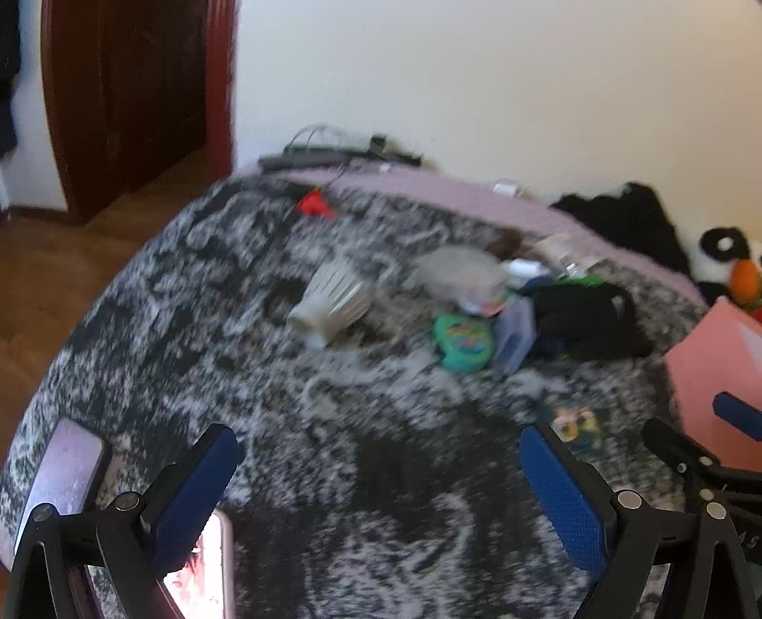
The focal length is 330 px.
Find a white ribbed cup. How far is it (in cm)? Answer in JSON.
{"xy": [330, 298], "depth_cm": 26.8}
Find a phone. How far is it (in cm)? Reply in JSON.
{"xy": [210, 567], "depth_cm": 14.4}
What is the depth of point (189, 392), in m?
0.24
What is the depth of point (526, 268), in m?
0.37
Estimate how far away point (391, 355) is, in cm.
30.0
